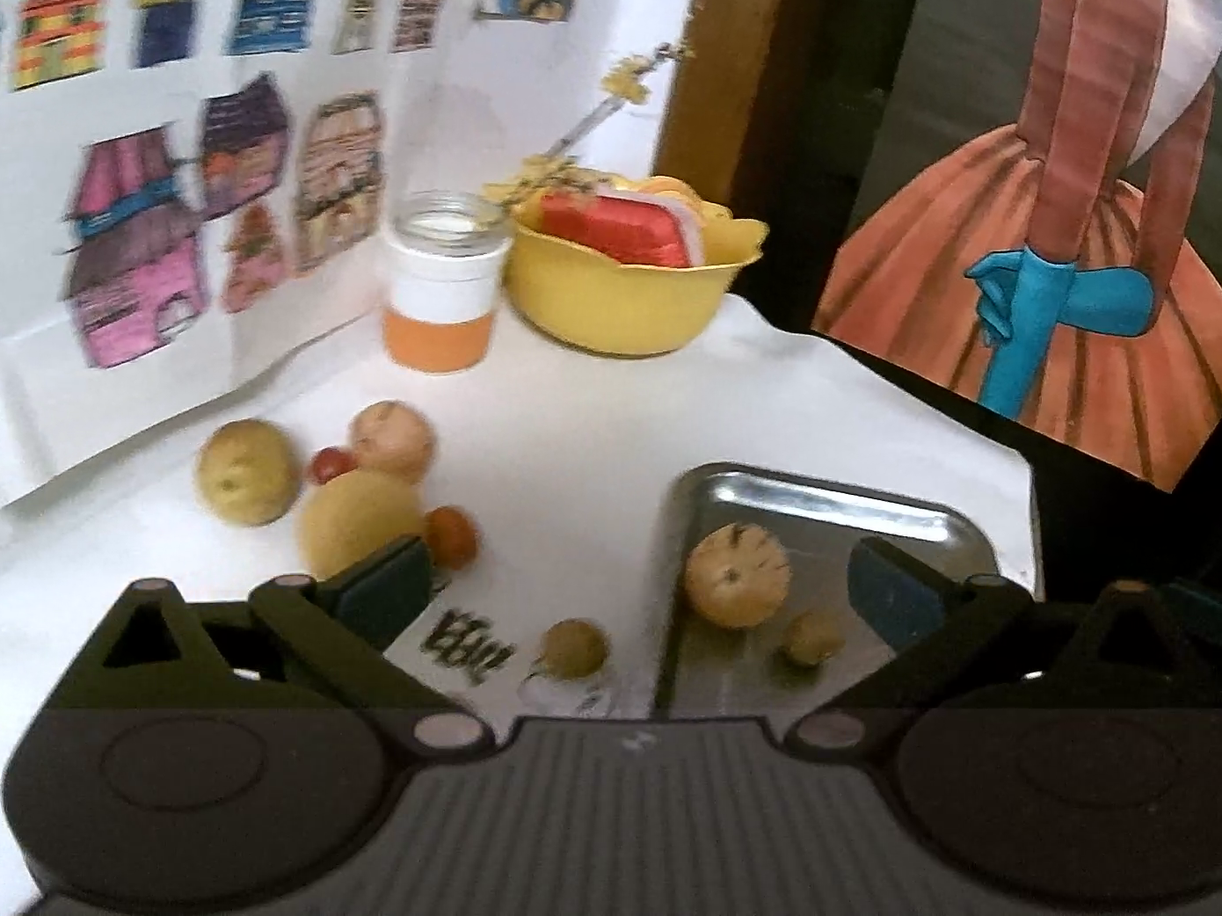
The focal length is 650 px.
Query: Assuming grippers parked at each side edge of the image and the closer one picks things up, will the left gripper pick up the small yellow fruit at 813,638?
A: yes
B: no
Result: B: no
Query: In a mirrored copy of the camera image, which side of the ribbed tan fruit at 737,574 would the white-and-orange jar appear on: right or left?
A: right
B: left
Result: A: right
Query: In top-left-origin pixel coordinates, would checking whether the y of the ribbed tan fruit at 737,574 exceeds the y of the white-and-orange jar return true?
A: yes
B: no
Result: A: yes
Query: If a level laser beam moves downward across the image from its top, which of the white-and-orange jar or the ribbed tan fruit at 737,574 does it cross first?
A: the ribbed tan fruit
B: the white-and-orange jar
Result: B: the white-and-orange jar
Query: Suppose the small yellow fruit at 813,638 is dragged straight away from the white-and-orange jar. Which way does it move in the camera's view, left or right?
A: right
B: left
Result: A: right
